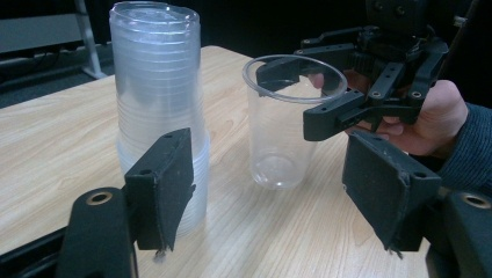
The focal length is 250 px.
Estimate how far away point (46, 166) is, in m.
0.279
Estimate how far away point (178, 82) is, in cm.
15.1
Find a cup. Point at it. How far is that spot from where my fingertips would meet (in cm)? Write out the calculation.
Where the fingertips would meet: pixel (267, 155), depth ≈ 11.4 cm
Cup: pixel (292, 82), depth ≈ 20.5 cm
Forward = object depth - fingertip depth = 20.5 - 11.4 = 9.1 cm
Right of the fingertips ≈ 2.9 cm
Down from the fingertips ≈ -5.4 cm
Total distance = √(forward² + right² + down²) = √(9.1² + 2.9² + (-5.4)²) = 11.0 cm
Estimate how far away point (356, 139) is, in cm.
9.3
